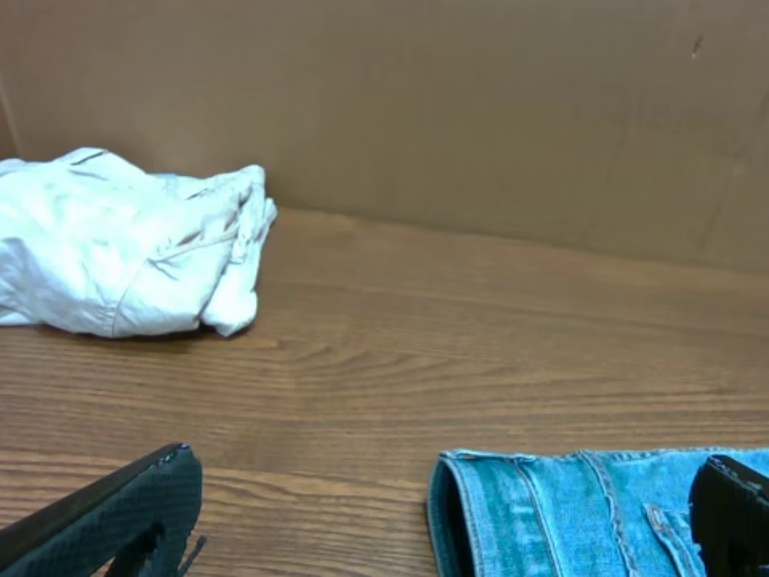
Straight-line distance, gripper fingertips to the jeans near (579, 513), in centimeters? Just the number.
18.6
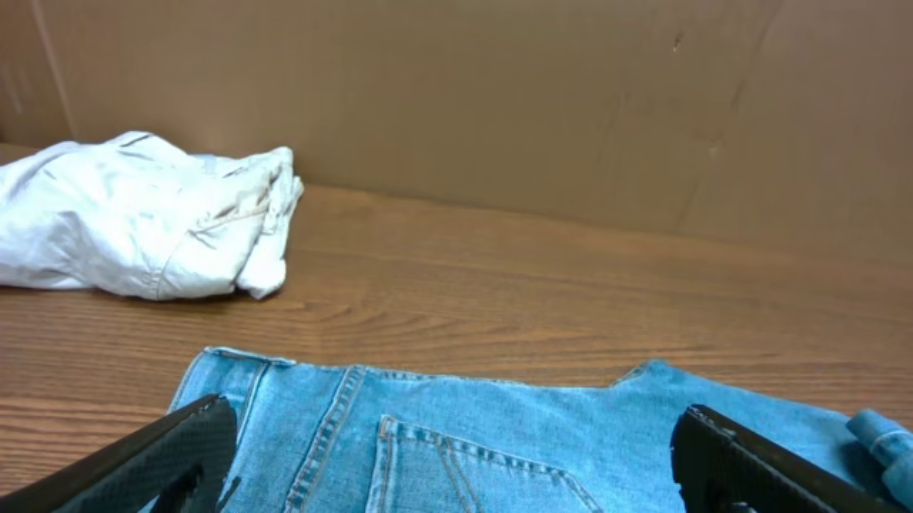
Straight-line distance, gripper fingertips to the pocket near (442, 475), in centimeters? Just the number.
19.9
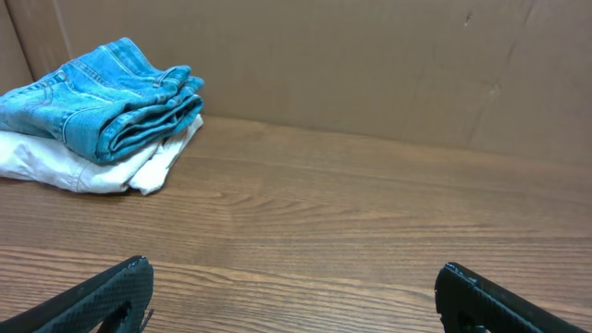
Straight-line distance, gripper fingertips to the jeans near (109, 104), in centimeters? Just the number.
34.8
